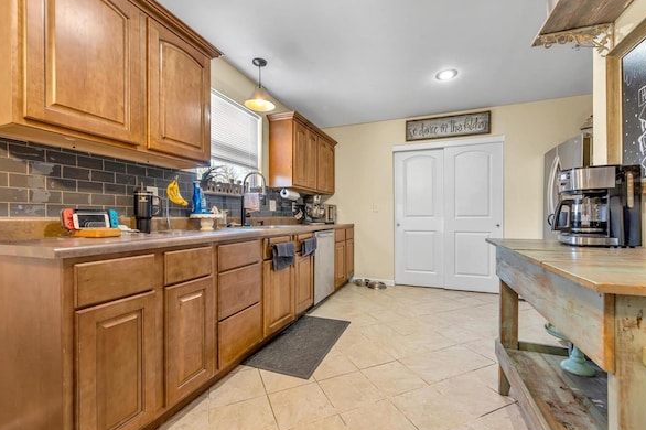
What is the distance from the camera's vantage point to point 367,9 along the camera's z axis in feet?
6.60

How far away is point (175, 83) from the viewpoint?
1787mm

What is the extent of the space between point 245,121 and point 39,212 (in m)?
1.98

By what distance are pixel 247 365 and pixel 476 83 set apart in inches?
138

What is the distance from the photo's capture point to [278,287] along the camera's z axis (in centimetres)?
232

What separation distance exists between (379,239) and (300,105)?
223 cm

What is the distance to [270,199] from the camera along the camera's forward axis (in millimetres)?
3501

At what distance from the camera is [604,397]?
1150 mm

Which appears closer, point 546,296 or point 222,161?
point 546,296

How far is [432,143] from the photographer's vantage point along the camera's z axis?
4027 millimetres

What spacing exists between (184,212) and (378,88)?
8.06ft

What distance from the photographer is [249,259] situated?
6.41ft

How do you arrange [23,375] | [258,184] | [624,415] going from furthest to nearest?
[258,184] > [23,375] > [624,415]

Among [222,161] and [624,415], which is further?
[222,161]

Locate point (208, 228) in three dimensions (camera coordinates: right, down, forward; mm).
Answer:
(-873, 107, 2194)

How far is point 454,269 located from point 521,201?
1.22 meters

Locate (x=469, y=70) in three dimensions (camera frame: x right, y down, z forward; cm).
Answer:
(146, -144, 284)

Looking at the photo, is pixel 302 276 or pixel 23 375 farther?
pixel 302 276

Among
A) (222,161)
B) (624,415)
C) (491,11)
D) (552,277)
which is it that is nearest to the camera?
(624,415)

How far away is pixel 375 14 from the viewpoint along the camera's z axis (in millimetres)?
2068

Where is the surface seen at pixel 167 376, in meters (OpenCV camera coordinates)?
(-0.72, 0.75, 1.33)

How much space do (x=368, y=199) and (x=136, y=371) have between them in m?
3.66

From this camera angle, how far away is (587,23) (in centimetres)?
143
